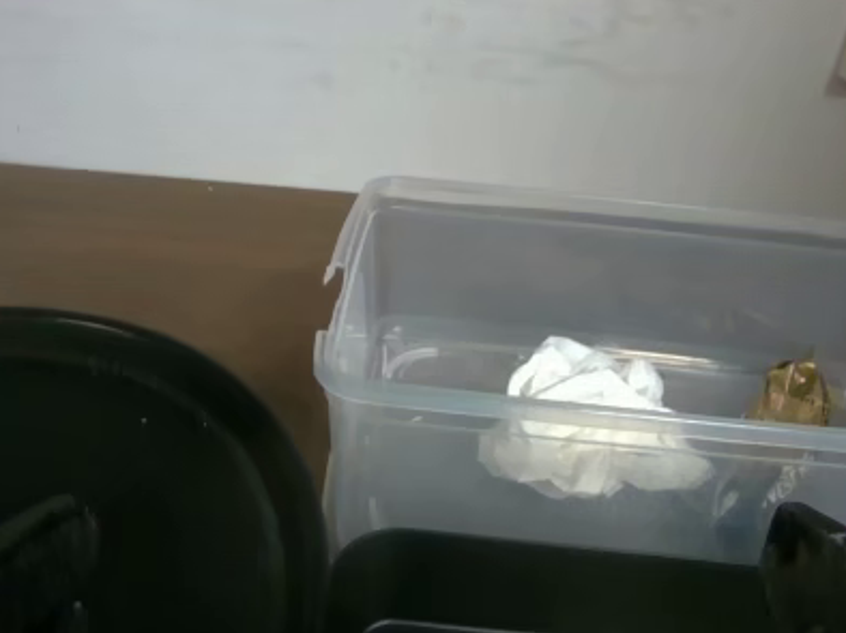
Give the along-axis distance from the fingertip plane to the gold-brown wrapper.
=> In the gripper's forward direction, the gap from the tips to the gold-brown wrapper measures 23.8 centimetres.
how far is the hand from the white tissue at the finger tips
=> The straight-line distance between the gripper tips and the white tissue is 14.6 centimetres.
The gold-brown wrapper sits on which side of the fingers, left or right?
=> To reach the gold-brown wrapper, the hand has to go right.
